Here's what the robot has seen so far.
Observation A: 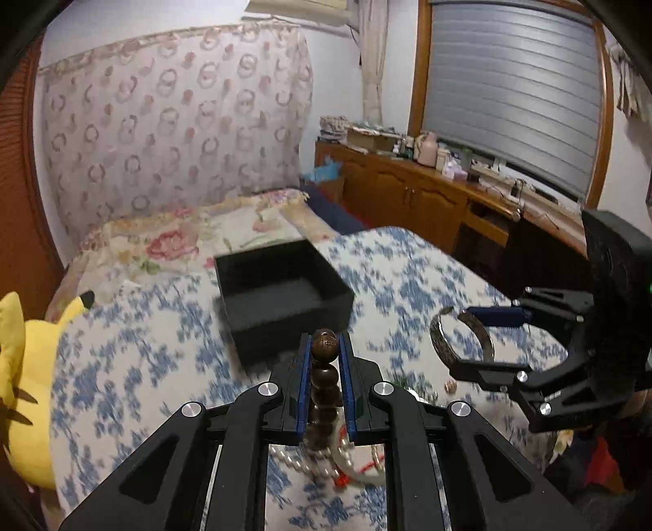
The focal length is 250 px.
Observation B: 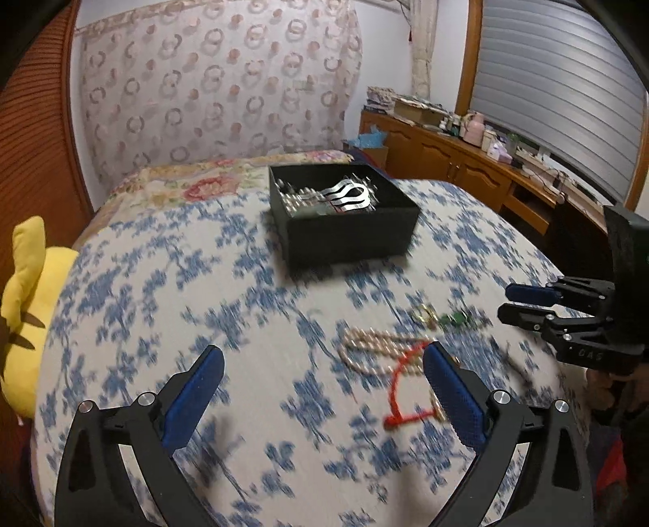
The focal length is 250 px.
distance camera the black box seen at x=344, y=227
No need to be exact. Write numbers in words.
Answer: Twenty-one centimetres.
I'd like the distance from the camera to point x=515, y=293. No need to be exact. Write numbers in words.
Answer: Nineteen centimetres.
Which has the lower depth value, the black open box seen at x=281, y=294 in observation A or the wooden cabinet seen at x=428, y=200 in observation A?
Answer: The black open box.
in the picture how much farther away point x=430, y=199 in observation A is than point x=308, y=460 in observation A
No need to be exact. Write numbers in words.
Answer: One hundred eighteen centimetres.
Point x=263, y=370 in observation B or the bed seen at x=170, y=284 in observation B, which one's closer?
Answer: Point x=263, y=370 in observation B.
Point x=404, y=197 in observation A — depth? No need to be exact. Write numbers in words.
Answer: One hundred fifty-one centimetres.
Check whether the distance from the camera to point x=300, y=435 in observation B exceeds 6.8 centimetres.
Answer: Yes.
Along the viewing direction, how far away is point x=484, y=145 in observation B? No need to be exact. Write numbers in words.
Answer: One hundred twenty-two centimetres.
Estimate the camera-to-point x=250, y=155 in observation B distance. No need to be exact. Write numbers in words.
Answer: One hundred eighty-six centimetres.
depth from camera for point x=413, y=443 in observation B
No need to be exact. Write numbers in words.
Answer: Twelve centimetres.
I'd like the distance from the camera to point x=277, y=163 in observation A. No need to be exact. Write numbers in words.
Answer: Two hundred one centimetres.
